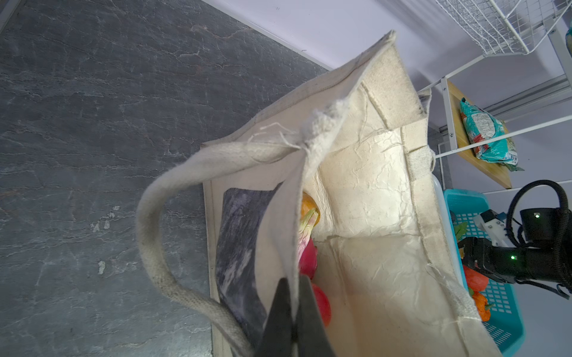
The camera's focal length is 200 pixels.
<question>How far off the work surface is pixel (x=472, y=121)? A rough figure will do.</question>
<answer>19 centimetres</answer>
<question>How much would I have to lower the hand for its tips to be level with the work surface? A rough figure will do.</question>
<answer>25 centimetres</answer>
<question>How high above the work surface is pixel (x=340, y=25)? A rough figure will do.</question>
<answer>8 centimetres</answer>
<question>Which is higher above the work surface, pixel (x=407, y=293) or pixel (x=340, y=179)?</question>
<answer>pixel (x=407, y=293)</answer>
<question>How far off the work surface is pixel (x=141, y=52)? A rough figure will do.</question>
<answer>0 centimetres</answer>
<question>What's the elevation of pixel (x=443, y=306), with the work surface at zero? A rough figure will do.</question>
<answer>20 centimetres</answer>
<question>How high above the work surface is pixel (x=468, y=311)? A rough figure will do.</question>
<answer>22 centimetres</answer>
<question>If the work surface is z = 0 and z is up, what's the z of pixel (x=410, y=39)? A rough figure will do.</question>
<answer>14 centimetres</answer>
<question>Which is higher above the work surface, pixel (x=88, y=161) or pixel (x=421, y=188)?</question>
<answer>pixel (x=421, y=188)</answer>
